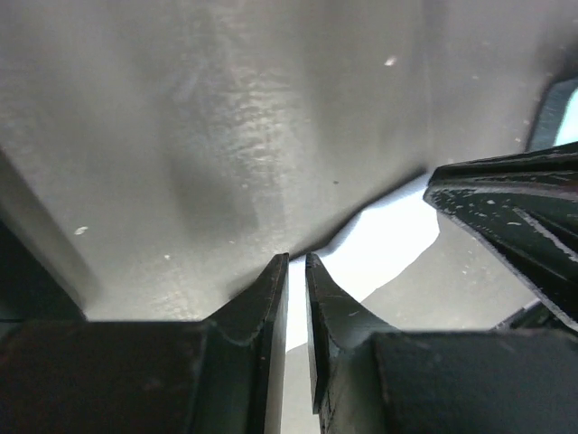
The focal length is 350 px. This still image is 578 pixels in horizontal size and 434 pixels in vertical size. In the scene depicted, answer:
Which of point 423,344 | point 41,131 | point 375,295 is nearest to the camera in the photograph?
point 423,344

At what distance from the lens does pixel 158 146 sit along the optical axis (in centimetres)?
12.5

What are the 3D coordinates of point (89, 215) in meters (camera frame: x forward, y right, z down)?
(0.125, -0.073, -0.001)

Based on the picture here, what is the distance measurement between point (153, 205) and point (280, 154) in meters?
0.06

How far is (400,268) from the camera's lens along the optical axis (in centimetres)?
23.8

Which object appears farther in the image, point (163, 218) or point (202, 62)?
point (163, 218)

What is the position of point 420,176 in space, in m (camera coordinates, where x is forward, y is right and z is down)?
(0.205, 0.074, -0.024)

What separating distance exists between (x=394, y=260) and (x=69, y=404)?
0.709 ft

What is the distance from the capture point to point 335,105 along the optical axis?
0.15 metres

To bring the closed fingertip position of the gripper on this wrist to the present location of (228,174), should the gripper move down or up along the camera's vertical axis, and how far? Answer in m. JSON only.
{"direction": "up", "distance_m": 0.037}

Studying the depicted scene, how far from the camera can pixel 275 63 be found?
0.432ft

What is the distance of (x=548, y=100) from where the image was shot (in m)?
0.23

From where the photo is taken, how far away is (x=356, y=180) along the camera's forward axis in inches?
7.15

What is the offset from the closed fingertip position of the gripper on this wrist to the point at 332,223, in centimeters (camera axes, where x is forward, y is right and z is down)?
(3.9, 2.0, -1.6)

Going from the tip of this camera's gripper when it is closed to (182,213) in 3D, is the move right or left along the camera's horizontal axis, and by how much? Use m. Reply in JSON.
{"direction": "left", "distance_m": 0.046}

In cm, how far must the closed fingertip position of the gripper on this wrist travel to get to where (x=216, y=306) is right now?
5.3

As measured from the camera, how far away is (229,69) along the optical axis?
0.409 feet

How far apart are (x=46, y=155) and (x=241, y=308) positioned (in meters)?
0.08

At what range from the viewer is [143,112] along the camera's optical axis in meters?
0.12

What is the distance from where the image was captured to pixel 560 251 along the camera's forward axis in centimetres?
13.2

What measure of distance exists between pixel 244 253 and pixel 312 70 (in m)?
0.09

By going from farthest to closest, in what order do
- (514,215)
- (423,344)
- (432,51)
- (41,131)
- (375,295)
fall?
(375,295)
(432,51)
(514,215)
(41,131)
(423,344)

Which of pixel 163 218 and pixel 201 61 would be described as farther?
pixel 163 218

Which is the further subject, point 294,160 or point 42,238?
point 294,160

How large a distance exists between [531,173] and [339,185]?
8.1 centimetres

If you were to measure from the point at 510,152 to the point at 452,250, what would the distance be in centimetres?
8.0

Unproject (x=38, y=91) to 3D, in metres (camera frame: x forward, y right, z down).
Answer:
(0.101, -0.074, -0.036)
